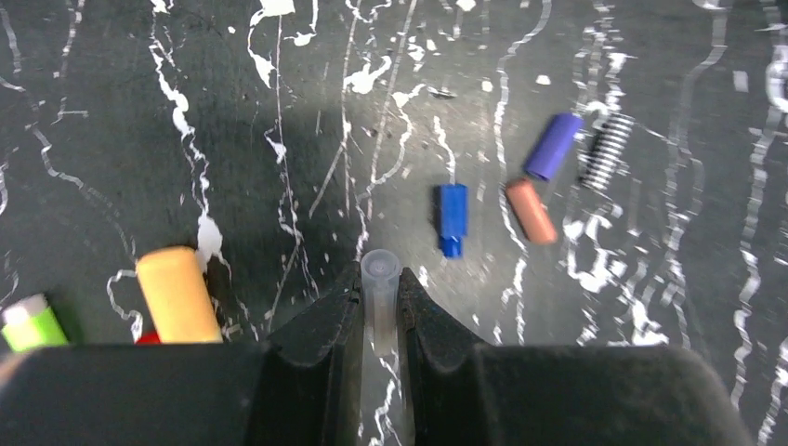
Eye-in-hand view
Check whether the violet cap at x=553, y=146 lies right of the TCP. Yes.
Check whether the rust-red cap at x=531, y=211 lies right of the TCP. Yes.
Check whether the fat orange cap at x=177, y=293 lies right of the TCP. No.
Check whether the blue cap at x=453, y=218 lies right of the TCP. Yes.
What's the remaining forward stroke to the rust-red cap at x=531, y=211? Around 1.6 in.
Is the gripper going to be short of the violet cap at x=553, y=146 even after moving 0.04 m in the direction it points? Yes.
